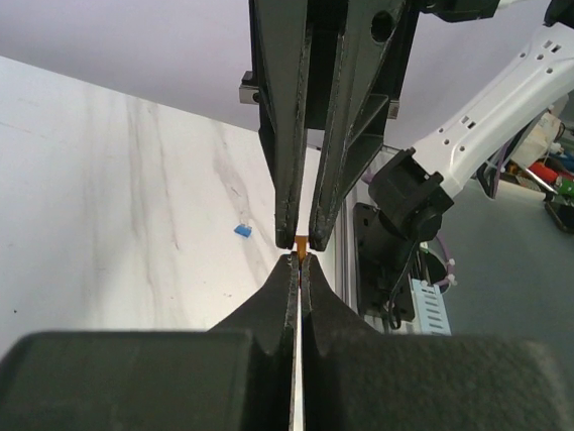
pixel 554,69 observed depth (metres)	0.37
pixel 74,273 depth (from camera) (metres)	0.40
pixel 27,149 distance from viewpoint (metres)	0.51
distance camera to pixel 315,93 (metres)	0.18
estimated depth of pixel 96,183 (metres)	0.50
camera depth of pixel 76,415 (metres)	0.03
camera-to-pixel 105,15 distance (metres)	0.64
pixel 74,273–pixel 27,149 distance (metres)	0.21
